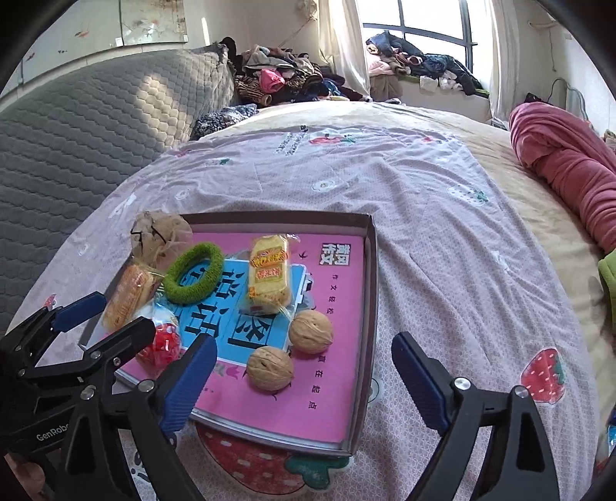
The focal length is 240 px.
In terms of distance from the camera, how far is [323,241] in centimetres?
26.4

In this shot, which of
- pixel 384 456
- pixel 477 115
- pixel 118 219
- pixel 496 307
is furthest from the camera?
pixel 477 115

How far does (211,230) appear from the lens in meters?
0.30

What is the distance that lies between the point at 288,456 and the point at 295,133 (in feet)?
2.26

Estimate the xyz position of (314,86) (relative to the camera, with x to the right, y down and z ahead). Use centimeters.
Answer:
(5.9, -128.4, 129.6)

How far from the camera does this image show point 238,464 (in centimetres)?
12.2

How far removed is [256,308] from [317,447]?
0.403 ft

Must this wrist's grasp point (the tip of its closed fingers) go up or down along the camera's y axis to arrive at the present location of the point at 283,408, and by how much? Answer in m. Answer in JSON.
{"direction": "down", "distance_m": 0.065}

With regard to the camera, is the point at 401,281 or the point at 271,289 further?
the point at 401,281

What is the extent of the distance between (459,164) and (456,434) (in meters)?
0.52

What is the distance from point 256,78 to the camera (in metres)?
1.21

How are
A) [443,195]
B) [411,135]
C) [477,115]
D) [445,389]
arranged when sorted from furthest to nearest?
[477,115], [411,135], [443,195], [445,389]

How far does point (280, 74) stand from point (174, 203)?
1.48 metres

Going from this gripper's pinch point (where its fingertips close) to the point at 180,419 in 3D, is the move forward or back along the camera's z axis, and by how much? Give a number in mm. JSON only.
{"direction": "back", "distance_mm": 67}

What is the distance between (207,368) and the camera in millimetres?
95

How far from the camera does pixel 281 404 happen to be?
15.3cm

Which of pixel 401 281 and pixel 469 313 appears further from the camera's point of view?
pixel 401 281

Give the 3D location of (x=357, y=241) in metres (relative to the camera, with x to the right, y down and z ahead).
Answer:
(0.057, -0.031, 0.256)

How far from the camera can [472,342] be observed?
15.7 centimetres

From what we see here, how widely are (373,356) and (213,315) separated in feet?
0.50

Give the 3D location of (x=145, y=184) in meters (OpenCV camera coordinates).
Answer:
(-0.425, -0.224, 0.492)

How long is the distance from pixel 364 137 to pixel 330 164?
0.717 feet

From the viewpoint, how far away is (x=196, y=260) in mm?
262

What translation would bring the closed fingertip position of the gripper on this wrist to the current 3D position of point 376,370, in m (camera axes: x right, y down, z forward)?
(0.053, 0.041, 0.034)

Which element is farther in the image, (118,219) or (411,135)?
(411,135)

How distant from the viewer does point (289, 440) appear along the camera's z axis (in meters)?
0.13

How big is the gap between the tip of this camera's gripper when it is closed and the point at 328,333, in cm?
4.2
